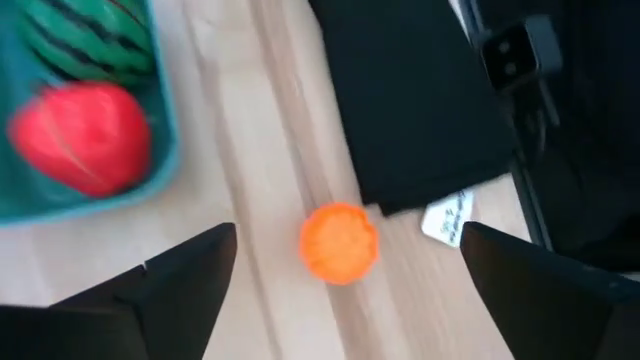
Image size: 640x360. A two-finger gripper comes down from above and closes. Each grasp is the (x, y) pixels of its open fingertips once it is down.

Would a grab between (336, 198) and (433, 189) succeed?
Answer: No

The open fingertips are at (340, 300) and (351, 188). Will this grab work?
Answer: Yes

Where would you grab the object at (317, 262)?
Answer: [[322, 295], [342, 190]]

